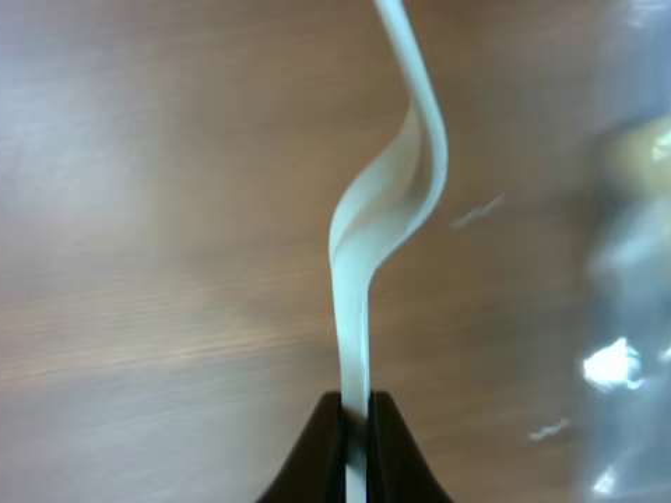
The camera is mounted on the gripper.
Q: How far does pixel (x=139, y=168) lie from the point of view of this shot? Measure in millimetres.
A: Around 182 millimetres.
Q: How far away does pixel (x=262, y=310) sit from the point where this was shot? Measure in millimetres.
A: Somewhere near 205 millimetres.
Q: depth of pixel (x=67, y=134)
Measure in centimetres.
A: Somewhere near 17.5 centimetres.
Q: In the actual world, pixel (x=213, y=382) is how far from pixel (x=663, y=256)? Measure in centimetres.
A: Close to 22.8 centimetres.
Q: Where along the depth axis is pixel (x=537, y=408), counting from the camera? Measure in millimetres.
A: Maybe 241 millimetres.
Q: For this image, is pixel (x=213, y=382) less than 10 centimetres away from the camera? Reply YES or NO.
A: NO
